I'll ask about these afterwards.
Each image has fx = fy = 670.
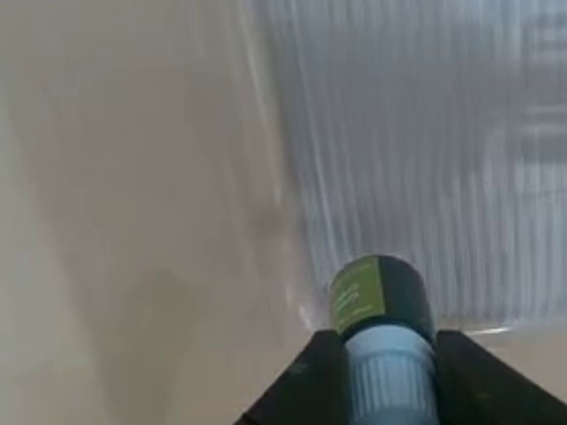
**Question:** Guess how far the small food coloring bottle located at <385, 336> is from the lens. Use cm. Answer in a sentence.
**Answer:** The range from the camera to the small food coloring bottle located at <385, 336> is 9.7 centimeters.

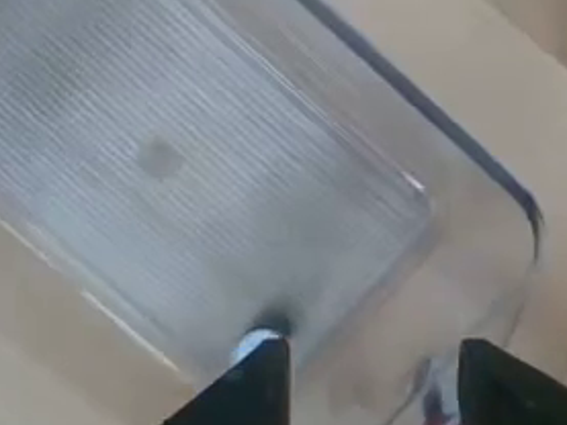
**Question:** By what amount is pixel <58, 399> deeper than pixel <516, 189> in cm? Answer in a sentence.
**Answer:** How much farther pixel <58, 399> is than pixel <516, 189> from the camera: 4.2 centimeters.

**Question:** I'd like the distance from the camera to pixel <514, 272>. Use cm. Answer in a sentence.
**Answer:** The camera is separated from pixel <514, 272> by 26.1 centimeters.

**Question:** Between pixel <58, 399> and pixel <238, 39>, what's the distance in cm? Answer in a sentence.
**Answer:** Pixel <238, 39> lies at a distance from pixel <58, 399> of about 17.4 centimeters.

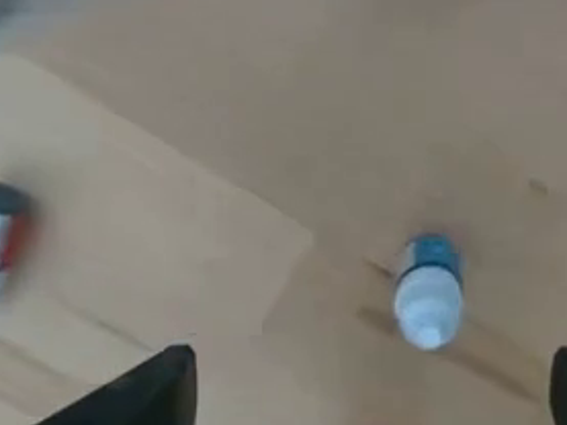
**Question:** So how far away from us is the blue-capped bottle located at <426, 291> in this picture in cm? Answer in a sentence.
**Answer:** Relative to the camera, the blue-capped bottle located at <426, 291> sits at a depth of 17.3 centimeters.

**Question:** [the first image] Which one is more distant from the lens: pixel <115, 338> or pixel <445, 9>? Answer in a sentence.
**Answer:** Comparing pixel <115, 338> with pixel <445, 9>, the object at greater depth is pixel <115, 338>.

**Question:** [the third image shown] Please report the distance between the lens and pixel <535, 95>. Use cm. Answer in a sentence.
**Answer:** The range from the camera to pixel <535, 95> is 18.2 centimeters.

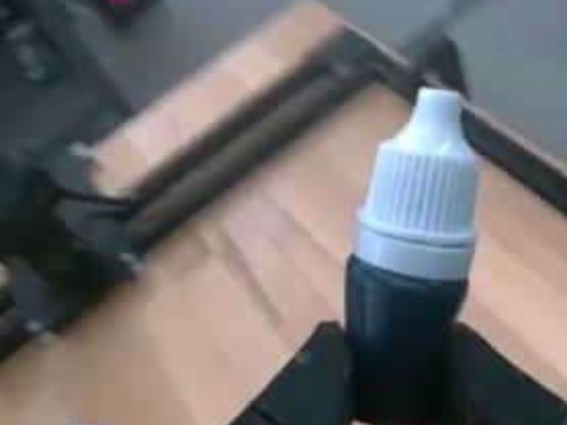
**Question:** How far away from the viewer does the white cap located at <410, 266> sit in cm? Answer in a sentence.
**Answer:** The camera depth at the white cap located at <410, 266> is 9.1 centimeters.

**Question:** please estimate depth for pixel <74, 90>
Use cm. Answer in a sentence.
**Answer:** The distance from the camera to pixel <74, 90> is 234.7 centimeters.

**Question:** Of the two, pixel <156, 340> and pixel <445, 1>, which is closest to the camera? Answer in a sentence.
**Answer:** Of pixel <156, 340> and pixel <445, 1>, the one in front from the camera's view is pixel <156, 340>.

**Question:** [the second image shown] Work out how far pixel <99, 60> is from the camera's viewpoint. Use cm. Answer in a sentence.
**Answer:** The estimated depth of pixel <99, 60> from the camera is 27.8 centimeters.

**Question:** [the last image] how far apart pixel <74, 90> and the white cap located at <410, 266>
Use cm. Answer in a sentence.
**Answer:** The vector from pixel <74, 90> to the white cap located at <410, 266> has a length of 240.6 centimeters.

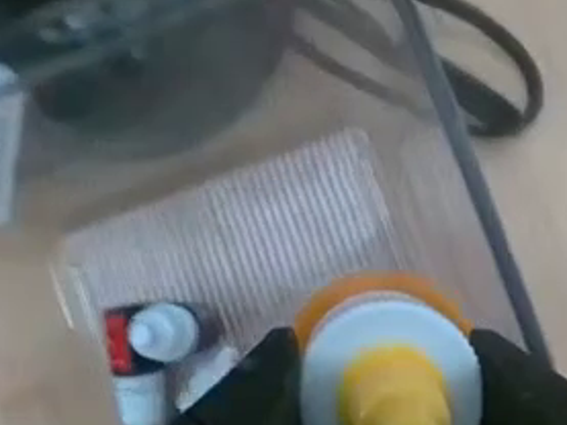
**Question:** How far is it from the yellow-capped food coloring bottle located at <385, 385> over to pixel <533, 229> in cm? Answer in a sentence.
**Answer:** In the real scene, the yellow-capped food coloring bottle located at <385, 385> and pixel <533, 229> are separated by 16.3 centimeters, point to point.

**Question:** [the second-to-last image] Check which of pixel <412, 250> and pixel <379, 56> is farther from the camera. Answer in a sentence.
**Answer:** For pixel <412, 250> versus pixel <379, 56>, the deeper object is pixel <379, 56>.

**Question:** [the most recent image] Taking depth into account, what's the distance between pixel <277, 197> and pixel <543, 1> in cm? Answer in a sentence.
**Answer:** The distance from pixel <277, 197> to pixel <543, 1> is 11.5 centimeters.

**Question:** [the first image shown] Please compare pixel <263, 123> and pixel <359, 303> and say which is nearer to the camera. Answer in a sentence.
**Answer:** Of pixel <263, 123> and pixel <359, 303>, the shallower in depth is pixel <359, 303>.

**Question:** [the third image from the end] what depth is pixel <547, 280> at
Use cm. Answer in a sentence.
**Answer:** The camera sees pixel <547, 280> at a depth of 19.6 centimeters.

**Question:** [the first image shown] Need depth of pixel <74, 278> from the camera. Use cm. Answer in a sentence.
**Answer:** Seen from the camera, pixel <74, 278> lies at a depth of 15.7 centimeters.

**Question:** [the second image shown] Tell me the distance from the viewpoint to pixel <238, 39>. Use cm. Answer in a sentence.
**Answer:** In camera coordinates, pixel <238, 39> has a depth of 26.8 centimeters.

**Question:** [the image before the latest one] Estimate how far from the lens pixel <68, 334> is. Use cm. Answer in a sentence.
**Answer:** The estimated depth of pixel <68, 334> from the camera is 64.5 centimeters.

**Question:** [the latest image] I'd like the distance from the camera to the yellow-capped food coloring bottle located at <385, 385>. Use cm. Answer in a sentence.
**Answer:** The range from the camera to the yellow-capped food coloring bottle located at <385, 385> is 8.0 centimeters.

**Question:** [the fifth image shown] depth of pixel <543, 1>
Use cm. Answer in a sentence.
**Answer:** The z-distance from the camera to pixel <543, 1> is 23.0 centimeters.

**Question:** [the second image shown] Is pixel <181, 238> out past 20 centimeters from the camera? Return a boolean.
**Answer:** true

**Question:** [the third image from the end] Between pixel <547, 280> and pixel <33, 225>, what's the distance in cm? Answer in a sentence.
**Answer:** Between pixel <547, 280> and pixel <33, 225>, the distance is 16.4 centimeters.

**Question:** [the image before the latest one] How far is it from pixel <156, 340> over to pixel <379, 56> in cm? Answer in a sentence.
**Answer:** distance from pixel <156, 340> to pixel <379, 56> is roughly 36.3 centimeters

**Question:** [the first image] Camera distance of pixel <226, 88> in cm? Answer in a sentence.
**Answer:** The camera is separated from pixel <226, 88> by 13.7 centimeters.

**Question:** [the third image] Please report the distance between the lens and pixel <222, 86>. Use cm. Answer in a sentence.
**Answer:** The z-distance from the camera to pixel <222, 86> is 19.6 centimeters.

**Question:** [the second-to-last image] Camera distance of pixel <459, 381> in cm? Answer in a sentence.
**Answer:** The photo places pixel <459, 381> at a depth of 8.3 centimeters.

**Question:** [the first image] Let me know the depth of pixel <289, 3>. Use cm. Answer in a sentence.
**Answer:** Along the camera's viewing axis, pixel <289, 3> is 12.9 centimeters out.

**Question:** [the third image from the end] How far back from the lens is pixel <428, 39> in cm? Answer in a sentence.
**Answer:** In camera coordinates, pixel <428, 39> has a depth of 18.3 centimeters.

